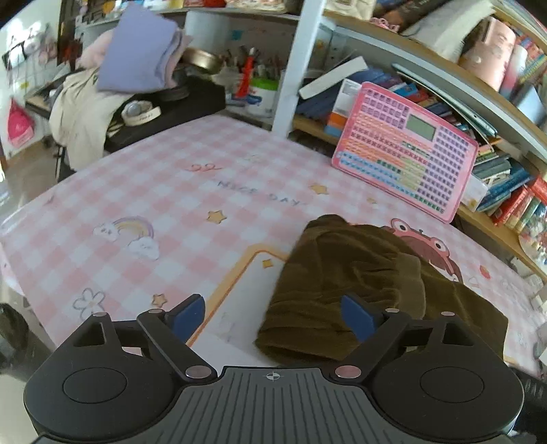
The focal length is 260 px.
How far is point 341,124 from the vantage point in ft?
1.74

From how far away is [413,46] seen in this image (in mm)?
349

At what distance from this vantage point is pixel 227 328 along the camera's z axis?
23.0 cm

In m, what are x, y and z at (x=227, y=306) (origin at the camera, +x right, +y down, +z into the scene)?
(-0.047, 0.071, 0.248)

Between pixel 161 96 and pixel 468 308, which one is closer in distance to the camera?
pixel 468 308

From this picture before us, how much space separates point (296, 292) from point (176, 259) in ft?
0.46

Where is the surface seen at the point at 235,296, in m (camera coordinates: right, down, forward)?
(-0.040, 0.063, 0.258)

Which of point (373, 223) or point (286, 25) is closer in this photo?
point (373, 223)

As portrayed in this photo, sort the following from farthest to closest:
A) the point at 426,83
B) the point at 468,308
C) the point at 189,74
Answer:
the point at 189,74 → the point at 426,83 → the point at 468,308

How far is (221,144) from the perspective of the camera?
0.49 metres

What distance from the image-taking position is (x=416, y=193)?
49.2cm

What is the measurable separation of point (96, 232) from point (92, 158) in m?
0.28

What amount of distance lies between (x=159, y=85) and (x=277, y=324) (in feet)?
1.71

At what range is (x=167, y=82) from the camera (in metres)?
0.44

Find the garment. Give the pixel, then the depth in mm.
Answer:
(349, 283), 234 mm

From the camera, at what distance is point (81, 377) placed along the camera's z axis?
4.6cm

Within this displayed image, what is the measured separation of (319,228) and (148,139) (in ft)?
1.29

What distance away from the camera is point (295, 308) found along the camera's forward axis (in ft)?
0.69
